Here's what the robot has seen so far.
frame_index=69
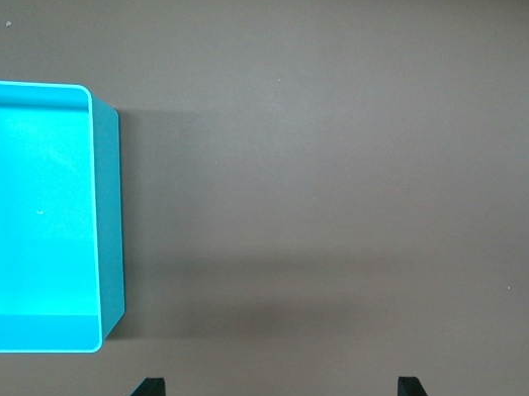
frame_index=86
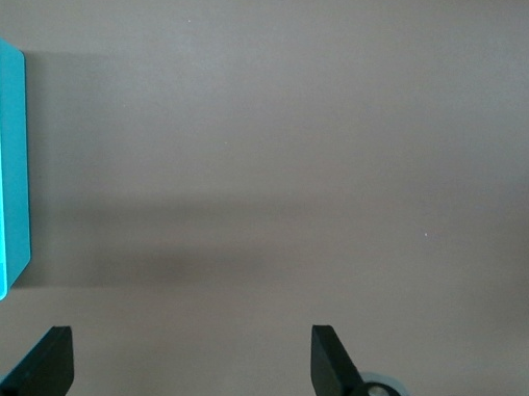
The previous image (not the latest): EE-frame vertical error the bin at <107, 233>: 0.036 meters up.
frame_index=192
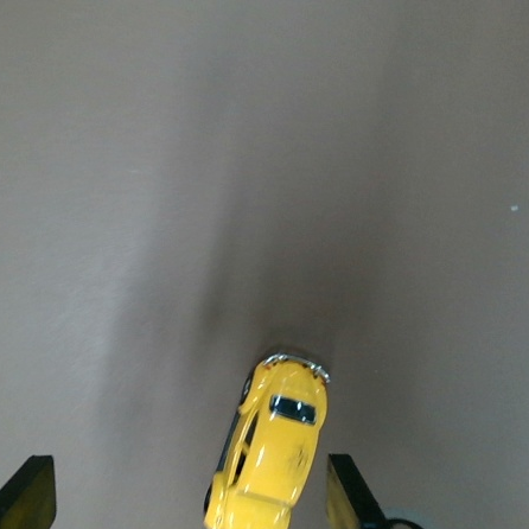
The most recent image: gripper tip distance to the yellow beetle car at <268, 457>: 0.071 meters.
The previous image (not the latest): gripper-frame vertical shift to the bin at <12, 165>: 0.050 meters up.
